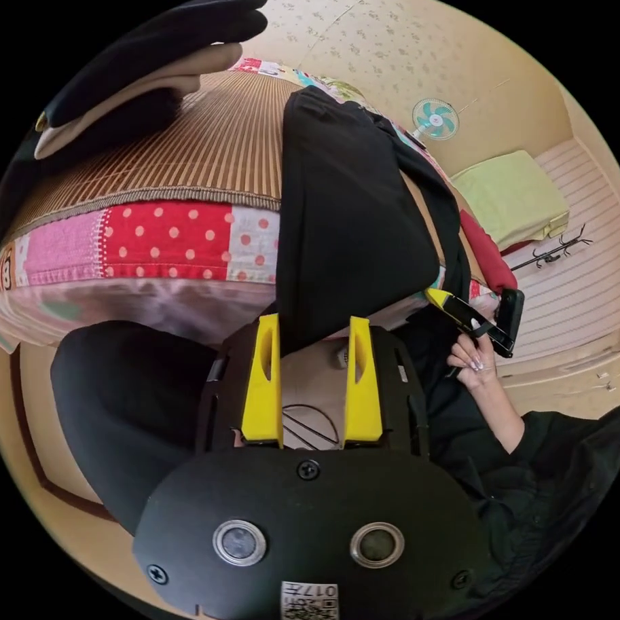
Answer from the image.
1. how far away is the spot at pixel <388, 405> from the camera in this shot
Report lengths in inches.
3 inches from the camera.
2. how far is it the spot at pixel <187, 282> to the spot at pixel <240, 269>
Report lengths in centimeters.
About 5 centimeters.
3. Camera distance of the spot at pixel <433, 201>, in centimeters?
Depth: 44 centimeters.
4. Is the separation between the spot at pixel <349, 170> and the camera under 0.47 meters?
Yep
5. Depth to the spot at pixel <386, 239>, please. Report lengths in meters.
Roughly 0.23 meters from the viewpoint.
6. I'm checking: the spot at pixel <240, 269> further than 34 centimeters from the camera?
Nope
